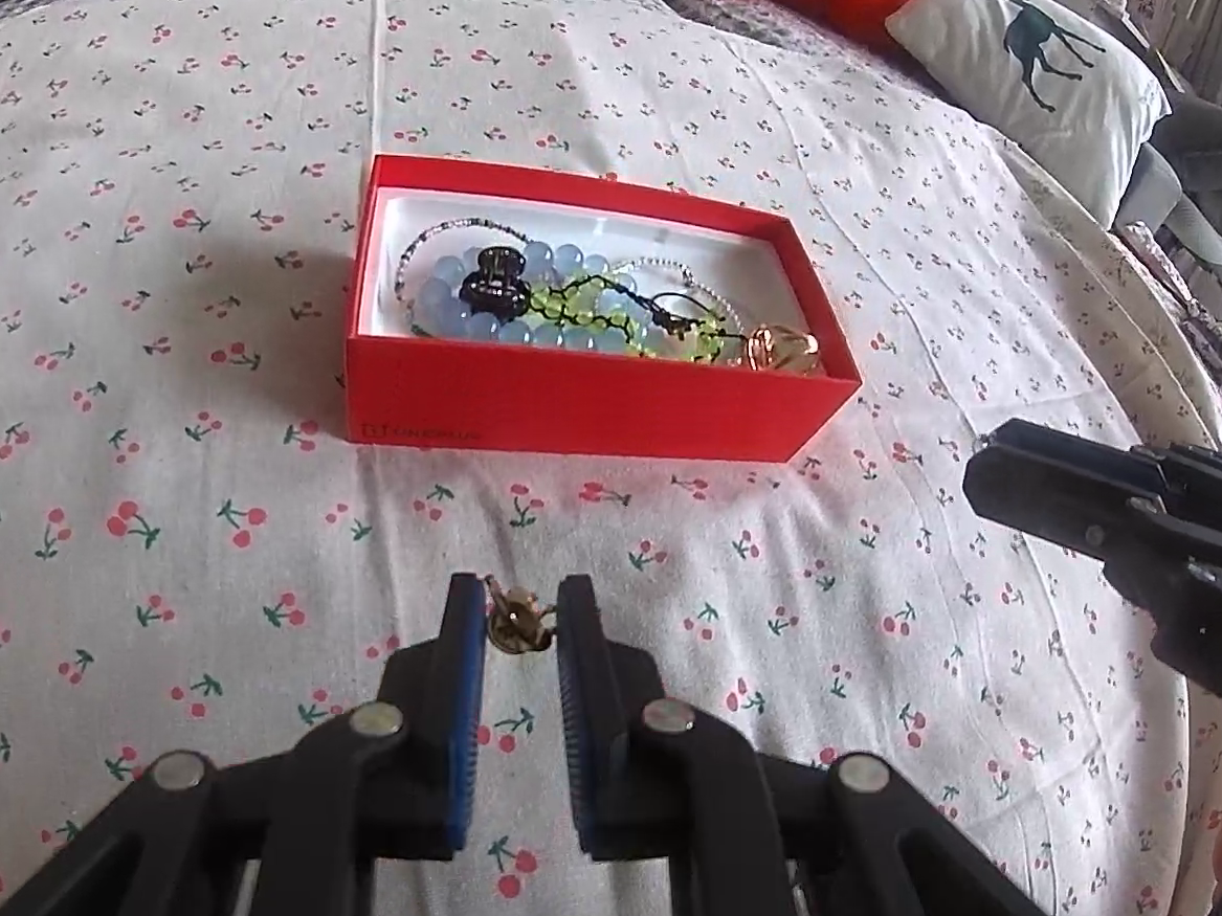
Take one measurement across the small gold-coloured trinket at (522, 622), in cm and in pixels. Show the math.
Physical span ≈ 1.3 cm
Opposite edges: (519, 588), (525, 654)
Span in pixels = √((525 - 519)² + (654 - 588)²) = 66 px
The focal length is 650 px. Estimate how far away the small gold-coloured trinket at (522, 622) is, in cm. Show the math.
Depth = focal length · physical span / span in pixels = 650 · 1.3 / 66 = 12.8 cm
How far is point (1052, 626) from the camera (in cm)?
21.6
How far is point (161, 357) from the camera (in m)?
0.21
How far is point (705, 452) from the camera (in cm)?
23.7
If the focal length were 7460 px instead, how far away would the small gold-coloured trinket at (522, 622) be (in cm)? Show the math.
Depth = focal length · physical span / span in pixels = 7460 · 1.3 / 66 = 146.9 cm
